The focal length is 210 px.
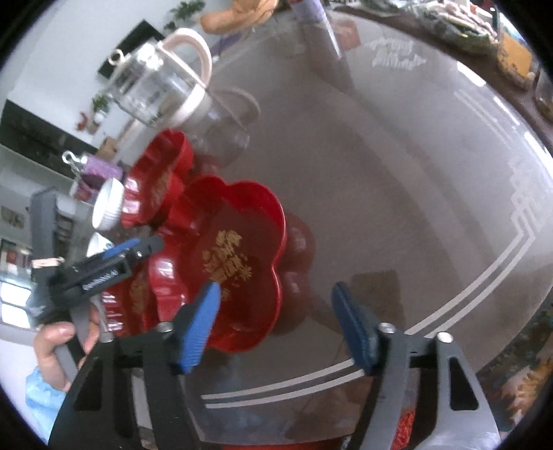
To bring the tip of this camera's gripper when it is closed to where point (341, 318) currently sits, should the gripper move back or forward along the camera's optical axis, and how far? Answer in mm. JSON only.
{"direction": "back", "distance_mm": 33}

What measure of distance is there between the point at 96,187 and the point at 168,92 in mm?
314

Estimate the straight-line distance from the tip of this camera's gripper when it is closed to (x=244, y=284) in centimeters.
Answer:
7.9

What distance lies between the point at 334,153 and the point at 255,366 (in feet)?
0.740

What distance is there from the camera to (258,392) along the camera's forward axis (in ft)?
0.546

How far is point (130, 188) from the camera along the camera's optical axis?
0.328 metres

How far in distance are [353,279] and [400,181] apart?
96mm

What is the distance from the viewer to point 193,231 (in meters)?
0.245

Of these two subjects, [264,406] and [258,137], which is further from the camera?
[258,137]

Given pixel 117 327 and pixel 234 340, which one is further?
pixel 117 327

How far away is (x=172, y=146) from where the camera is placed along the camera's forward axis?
31.7cm

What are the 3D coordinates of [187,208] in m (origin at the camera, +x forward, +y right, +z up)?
(0.234, -0.100, 0.024)

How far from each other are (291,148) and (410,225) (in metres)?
0.148

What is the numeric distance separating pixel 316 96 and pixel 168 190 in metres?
0.228

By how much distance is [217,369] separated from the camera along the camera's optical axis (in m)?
0.192

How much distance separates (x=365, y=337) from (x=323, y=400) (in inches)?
5.07

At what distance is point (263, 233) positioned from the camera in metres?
0.203

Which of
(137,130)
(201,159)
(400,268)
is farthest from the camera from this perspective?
(137,130)

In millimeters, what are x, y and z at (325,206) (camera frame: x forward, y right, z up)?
(190, 47, 21)

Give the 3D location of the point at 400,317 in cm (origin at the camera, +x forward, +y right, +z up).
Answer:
(13.5, 10.0, -6.9)

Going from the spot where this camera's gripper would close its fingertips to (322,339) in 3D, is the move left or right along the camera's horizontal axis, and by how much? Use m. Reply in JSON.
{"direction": "right", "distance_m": 0.040}

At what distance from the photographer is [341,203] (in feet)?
0.602

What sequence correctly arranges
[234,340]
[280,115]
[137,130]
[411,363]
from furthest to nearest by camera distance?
1. [137,130]
2. [280,115]
3. [234,340]
4. [411,363]

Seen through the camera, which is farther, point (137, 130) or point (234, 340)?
point (137, 130)

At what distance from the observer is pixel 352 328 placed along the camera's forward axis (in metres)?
0.082

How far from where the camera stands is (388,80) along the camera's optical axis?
0.189 meters

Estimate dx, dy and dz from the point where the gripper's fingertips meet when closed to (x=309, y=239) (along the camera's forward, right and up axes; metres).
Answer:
(0.059, 0.031, 0.027)
